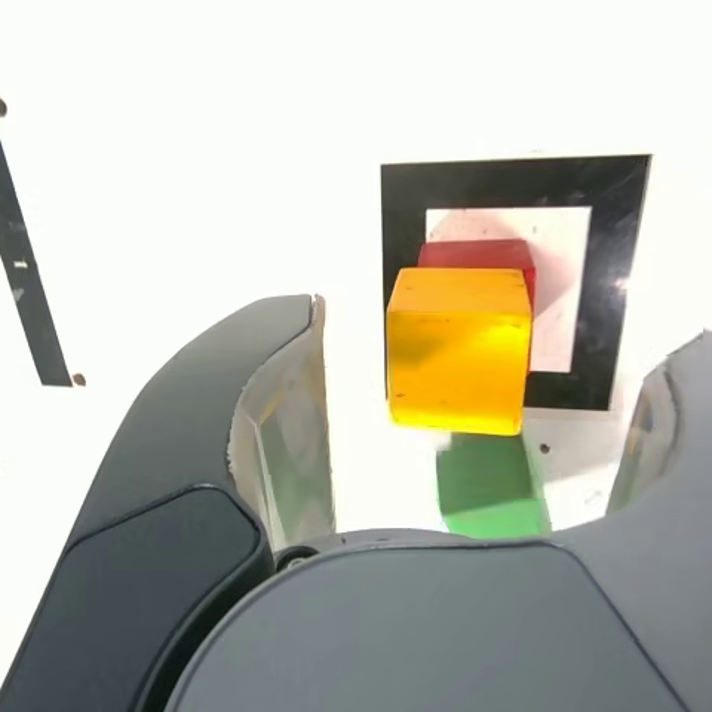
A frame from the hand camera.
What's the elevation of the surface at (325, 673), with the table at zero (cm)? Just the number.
20.6
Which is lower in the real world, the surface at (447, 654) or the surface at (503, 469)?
surface at (503, 469)
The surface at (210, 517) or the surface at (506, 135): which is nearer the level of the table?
surface at (506, 135)
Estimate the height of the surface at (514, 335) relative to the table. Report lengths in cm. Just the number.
8.2
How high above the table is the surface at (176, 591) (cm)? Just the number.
19.8
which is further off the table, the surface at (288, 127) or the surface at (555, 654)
surface at (555, 654)
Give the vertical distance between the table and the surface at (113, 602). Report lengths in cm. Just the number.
20.0
